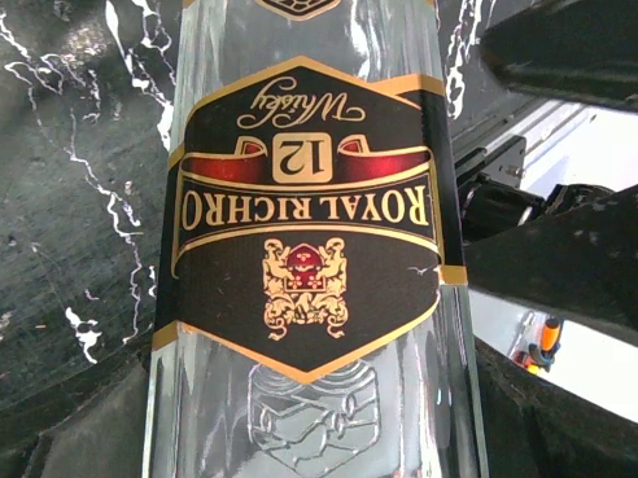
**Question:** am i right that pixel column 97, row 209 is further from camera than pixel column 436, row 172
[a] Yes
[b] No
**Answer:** a

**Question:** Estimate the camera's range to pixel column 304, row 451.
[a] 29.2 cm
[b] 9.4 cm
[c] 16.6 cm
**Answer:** b

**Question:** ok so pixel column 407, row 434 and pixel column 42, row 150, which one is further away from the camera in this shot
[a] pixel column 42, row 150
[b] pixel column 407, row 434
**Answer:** a

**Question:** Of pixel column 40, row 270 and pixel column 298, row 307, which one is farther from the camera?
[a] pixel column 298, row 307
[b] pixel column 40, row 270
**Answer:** b

